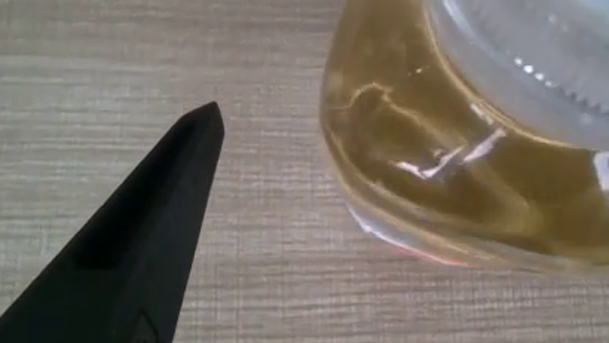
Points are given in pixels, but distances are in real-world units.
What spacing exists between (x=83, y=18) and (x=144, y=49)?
1.24 inches

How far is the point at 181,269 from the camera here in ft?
0.325

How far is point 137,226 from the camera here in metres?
0.087

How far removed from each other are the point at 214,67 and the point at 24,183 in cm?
9.0

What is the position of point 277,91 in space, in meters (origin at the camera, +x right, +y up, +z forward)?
(-0.011, 0.035, 0.211)

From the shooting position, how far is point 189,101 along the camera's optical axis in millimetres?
214

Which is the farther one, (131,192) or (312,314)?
(312,314)

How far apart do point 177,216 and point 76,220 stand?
0.134m

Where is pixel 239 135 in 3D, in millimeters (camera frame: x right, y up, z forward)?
(-26, 15, 210)

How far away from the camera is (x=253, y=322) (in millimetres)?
199

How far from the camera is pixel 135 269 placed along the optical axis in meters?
0.079

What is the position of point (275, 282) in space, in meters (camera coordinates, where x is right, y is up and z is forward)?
(-0.011, -0.044, 0.200)

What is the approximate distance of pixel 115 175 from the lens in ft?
0.697

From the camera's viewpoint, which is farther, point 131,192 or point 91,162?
point 91,162

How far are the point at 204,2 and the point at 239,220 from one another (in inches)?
3.89

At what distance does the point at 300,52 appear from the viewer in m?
0.213

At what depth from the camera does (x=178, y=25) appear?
22.0cm

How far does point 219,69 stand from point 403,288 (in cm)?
12.1

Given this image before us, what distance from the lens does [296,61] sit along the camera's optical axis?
0.212 m

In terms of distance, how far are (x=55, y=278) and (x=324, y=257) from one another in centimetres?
13.1
